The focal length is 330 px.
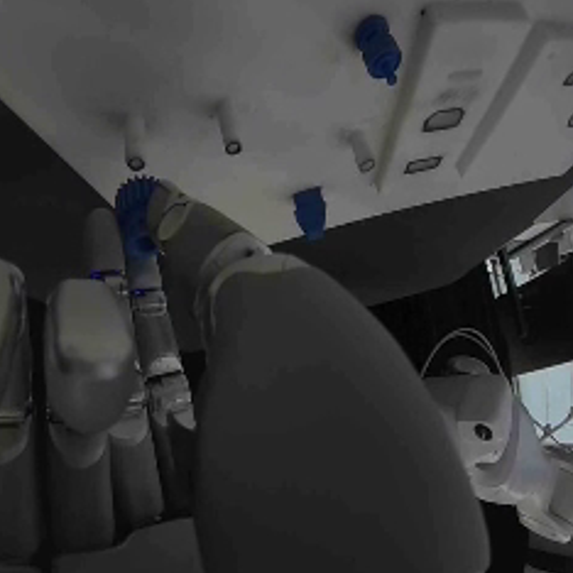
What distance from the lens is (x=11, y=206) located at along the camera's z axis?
13.3 cm

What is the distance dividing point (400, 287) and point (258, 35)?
19.83 inches

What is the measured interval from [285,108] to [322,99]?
17mm

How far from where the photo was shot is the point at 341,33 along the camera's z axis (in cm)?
11.4

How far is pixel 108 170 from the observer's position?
14.0cm

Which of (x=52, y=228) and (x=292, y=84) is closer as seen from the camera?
(x=292, y=84)

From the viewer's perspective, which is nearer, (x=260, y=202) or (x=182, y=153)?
(x=182, y=153)

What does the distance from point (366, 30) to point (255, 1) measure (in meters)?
0.043

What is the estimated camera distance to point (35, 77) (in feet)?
0.276

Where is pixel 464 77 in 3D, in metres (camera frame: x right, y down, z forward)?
(0.086, -0.079, 0.137)

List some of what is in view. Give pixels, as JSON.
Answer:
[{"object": "small blue gear", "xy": [140, 209]}]

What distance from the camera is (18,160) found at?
0.365ft

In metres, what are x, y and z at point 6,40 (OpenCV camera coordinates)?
(-0.083, -0.066, 0.068)

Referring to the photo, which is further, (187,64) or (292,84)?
(292,84)

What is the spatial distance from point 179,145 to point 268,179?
6.1 cm

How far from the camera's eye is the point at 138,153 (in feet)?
0.378

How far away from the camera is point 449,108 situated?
0.155 metres

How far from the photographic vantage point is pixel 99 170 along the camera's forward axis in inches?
5.37
